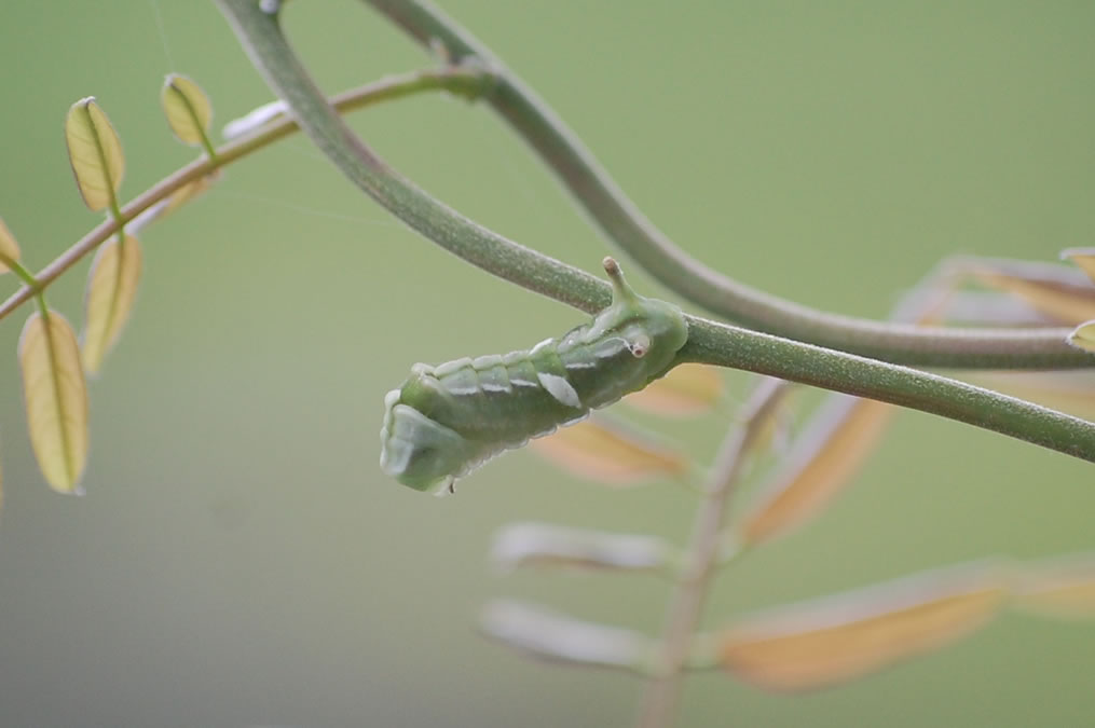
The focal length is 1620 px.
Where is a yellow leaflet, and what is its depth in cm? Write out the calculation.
Pixel: (861, 629)
Opposite edges: (723, 665), (1005, 589)
Apparent size = sqrt((1005 - 723)^2 + (665 - 589)^2) = 292 px
Real size ≈ 3.0 cm
Distance = focal length * real size / apparent size = 1620 * 3.0 / 292 = 16.6 cm
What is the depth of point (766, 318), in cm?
12.5
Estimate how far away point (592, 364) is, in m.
0.110
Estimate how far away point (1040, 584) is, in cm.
16.4
